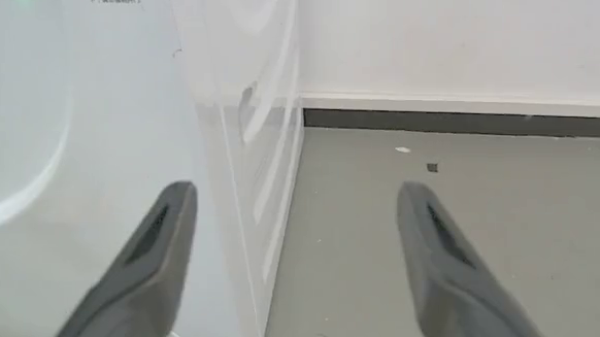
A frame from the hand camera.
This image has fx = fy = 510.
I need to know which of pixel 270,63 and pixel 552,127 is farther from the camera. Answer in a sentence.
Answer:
Pixel 552,127, it's more distant.
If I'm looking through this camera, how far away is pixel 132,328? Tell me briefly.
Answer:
Close to 7.7 cm.
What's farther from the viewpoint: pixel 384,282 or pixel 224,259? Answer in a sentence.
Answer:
Pixel 384,282 is the more distant one.
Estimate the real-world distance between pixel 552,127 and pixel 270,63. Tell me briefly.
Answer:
Just about 55.2 cm.
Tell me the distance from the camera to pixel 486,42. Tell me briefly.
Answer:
79.9 cm or so.
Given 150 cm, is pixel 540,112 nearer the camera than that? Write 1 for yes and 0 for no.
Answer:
1
